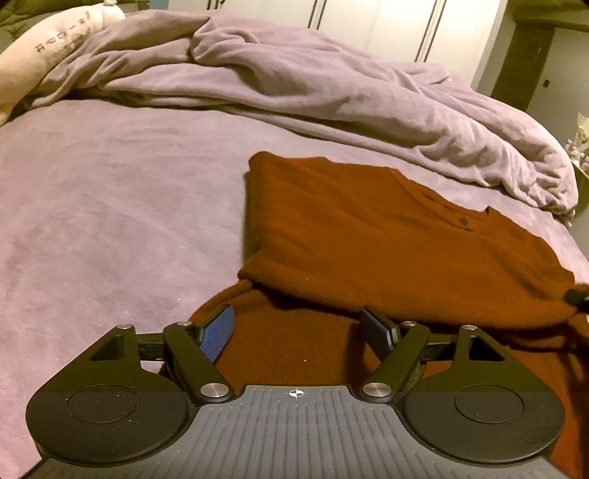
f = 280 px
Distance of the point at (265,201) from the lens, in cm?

The depth is 22.8 cm.

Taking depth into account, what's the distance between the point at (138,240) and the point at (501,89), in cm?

My estimate is 423.5 cm.

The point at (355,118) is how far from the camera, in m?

Depth: 0.426 m.

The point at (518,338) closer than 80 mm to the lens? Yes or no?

no

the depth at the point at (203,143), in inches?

12.9 in or so.

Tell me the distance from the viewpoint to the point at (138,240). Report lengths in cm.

Approximately 19.1 cm.

